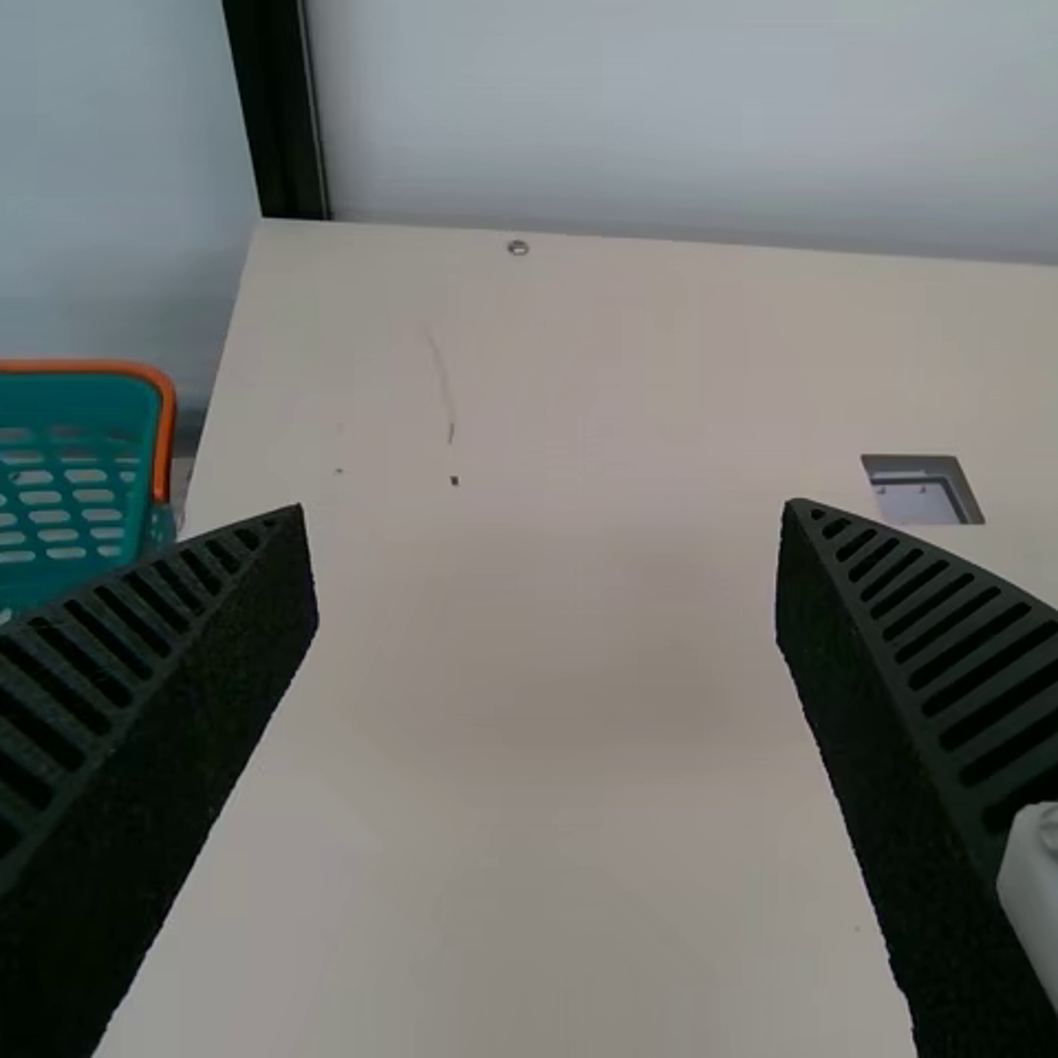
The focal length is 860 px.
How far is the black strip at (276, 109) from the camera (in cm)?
49.7
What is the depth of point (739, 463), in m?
0.476
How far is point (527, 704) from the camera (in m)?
0.371
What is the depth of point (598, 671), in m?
0.386
